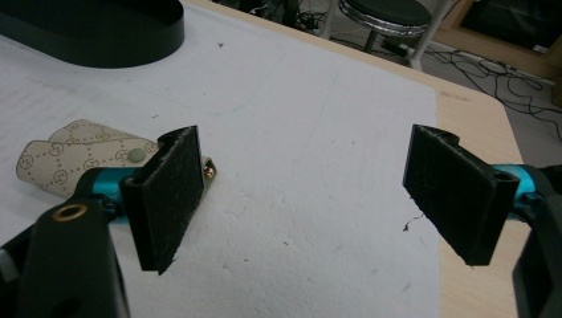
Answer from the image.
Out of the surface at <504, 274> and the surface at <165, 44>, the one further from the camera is the surface at <165, 44>.
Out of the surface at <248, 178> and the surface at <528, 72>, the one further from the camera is the surface at <528, 72>.
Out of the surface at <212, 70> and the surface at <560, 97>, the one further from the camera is the surface at <560, 97>.
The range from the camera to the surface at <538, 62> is 205.5 centimetres.
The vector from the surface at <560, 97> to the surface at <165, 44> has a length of 260.7 centimetres.
